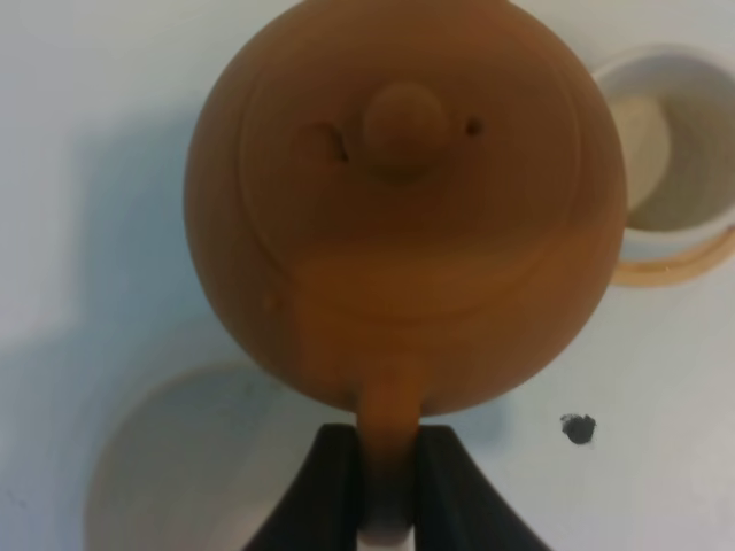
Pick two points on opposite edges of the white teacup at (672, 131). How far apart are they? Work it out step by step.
Physical size ≈ 5.4 cm
Endpoints: (659, 46), (690, 246)
Size in pixels = √((690 − 659)² + (246 − 46)²) = 202 px
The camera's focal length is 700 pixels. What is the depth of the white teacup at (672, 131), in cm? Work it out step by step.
Depth = focal length × physical size ÷ size in pixels = 700 × 5.4 ÷ 202 = 18.7 cm
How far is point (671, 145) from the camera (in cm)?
21.6
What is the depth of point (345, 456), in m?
0.096
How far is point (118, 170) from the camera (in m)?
0.262
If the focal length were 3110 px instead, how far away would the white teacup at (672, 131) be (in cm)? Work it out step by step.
Depth = focal length × physical size ÷ size in pixels = 3110 × 5.4 ÷ 202 = 83.1 cm
